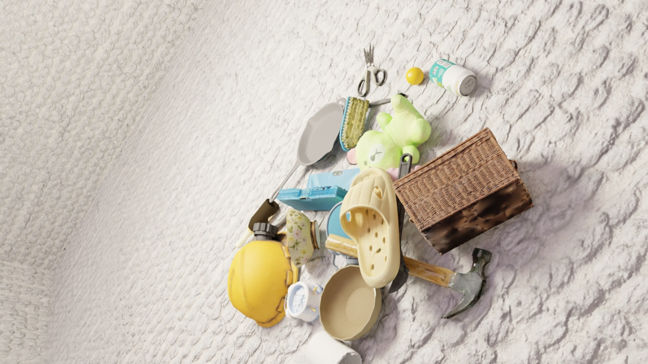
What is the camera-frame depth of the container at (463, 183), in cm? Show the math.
Edge pixels: (413, 223), (515, 163)
Actual size across the line of sight ≈ 20.0 cm
Apparent size = √((515 − 413)² + (223 − 163)²) = 118 px
Focal length ≈ 460 px
Depth = focal length × actual size / apparent size = 460 × 20.0 / 118 = 78.0 cm
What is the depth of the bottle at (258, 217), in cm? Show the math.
Edge pixels: (275, 201), (237, 248)
Actual size across the line of sight ≈ 17.3 cm
Apparent size = √((275 − 237)² + (248 − 201)²) = 60 px
Depth = focal length × actual size / apparent size = 460 × 17.3 / 60 = 132.6 cm
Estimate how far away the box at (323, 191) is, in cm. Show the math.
Edge pixels: (277, 198), (359, 169)
Actual size across the line of sight ≈ 21.4 cm
Apparent size = √((359 − 277)² + (198 − 169)²) = 87 px
Depth = focal length × actual size / apparent size = 460 × 21.4 / 87 = 113.1 cm
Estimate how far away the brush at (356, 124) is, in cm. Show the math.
Edge pixels: (358, 98), (347, 151)
Actual size across the line of sight ≈ 13.6 cm
Apparent size = √((358 − 347)² + (151 − 98)²) = 54 px
Depth = focal length × actual size / apparent size = 460 × 13.6 / 54 = 115.9 cm
